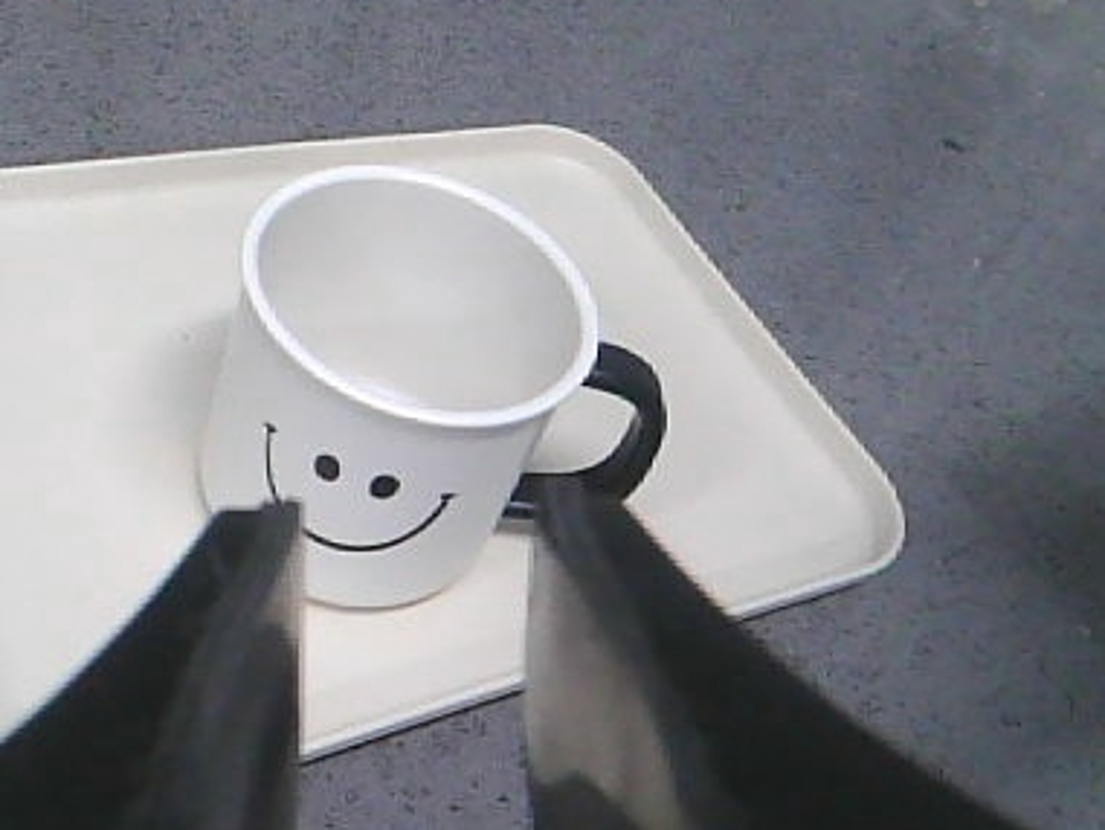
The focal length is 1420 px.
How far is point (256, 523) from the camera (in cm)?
11.2
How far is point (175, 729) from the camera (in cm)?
8.0
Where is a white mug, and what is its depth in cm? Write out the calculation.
Pixel: (413, 329)
Edges: (202, 471), (578, 277)
Apparent size = √((578 − 202)² + (471 − 277)²) = 423 px
Real size ≈ 11.5 cm
Depth = focal length × real size ÷ apparent size = 1420 × 11.5 ÷ 423 = 38.6 cm
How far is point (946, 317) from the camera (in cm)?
57.3
